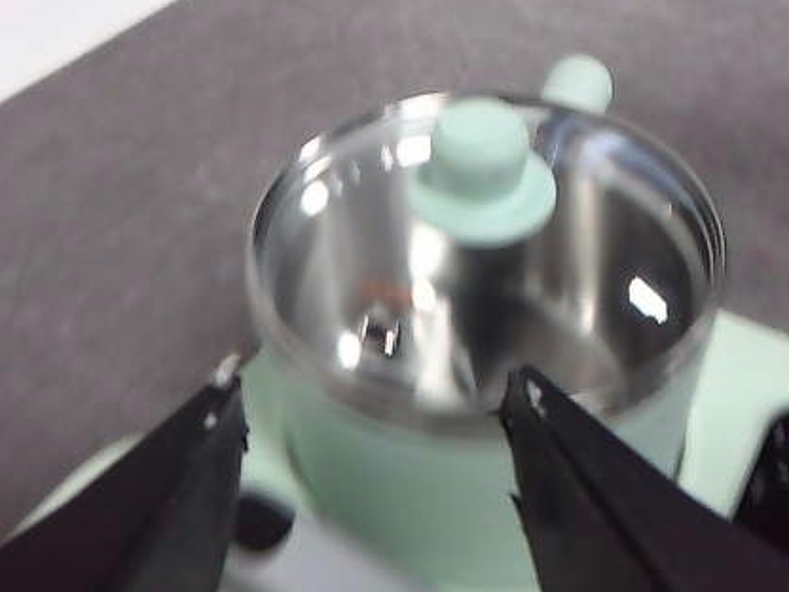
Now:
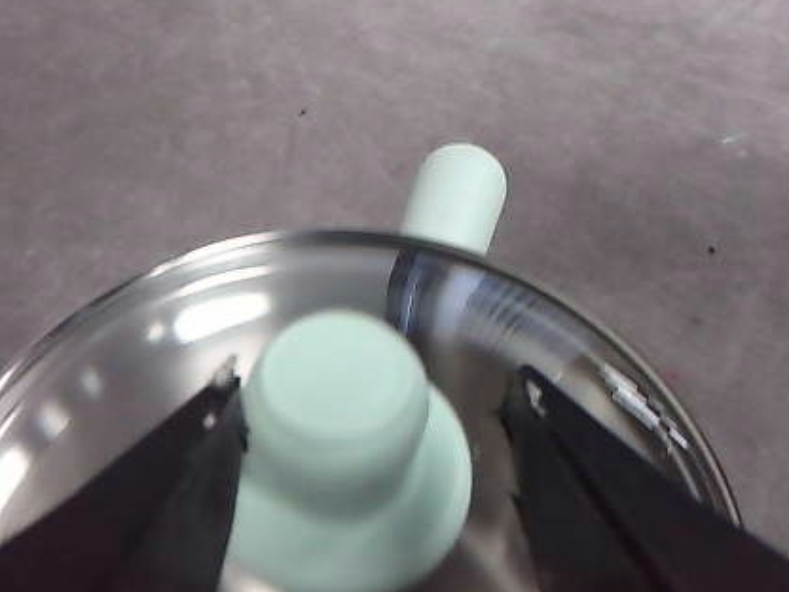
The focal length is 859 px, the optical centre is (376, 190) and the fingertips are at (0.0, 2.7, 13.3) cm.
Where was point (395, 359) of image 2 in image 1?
[511, 121]
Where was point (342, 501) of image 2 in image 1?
[477, 189]
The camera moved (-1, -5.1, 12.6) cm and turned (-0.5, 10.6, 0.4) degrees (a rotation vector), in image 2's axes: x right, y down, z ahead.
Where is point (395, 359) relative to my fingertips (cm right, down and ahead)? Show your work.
Same point in image 1: (511, 121)
Lens distortion: small
Corrected for the turn = (511, 121) rotated by (0.5, -10.6, -0.4) degrees = (351, 114)
Shift in y = 114 - 359 = -245 px
Pixels from centre = 114 - 190 = -76 px
Depth = (focal length * move down - pixels from centre * move ahead) / shift = (859 * (-5.1) - (-76) * 12.6) / (-245) = (-4380.9 - (-957.6)) / (-245) = -3423.3 / (-245) = 14.0 cm
Right of the camera = (x - centre x) * depth / focal length = (395 - 376) * 14.0 / 859 = 0.3 cm
Down from the camera = (y - centre y) * depth / focal length = (359 - 190) * 14.0 / 859 = 2.8 cm
From the fingertips = (right, down, depth) - fingertips = (0.3, 2.8, 14.0) - (0.0, 2.7, 13.3) = (0.3, 0.1, 0.7) cm
Between the fingers? maybe
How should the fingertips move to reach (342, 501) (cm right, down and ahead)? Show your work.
Same point in image 1: (477, 189)
Lens distortion: small
Corrected for the turn = (477, 189) rotated by (0.5, -10.6, -0.4) degrees = (317, 181)
Shift in y = 181 - 501 = -320 px
Pixels from centre = 181 - 190 = -9 px
Depth = (focal length * move down - pixels from centre * move ahead) / shift = (859 * (-5.1) - (-9) * 12.6) / (-320) = (-4380.9 - (-113.4)) / (-320) = -4267.5 / (-320) = 13.3 cm
Right of the camera = (x - centre x) * depth / focal length = (342 - 376) * 13.3 / 859 = -0.5 cm
Down from the camera = (y - centre y) * depth / focal length = (501 - 190) * 13.3 / 859 = 4.8 cm
From the fingertips = (right, down, depth) - fingertips = (-0.5, 4.8, 13.3) - (0.0, 2.7, 13.3) = (-0.5, 2.1, 0.0) cm
Between the fingers? no
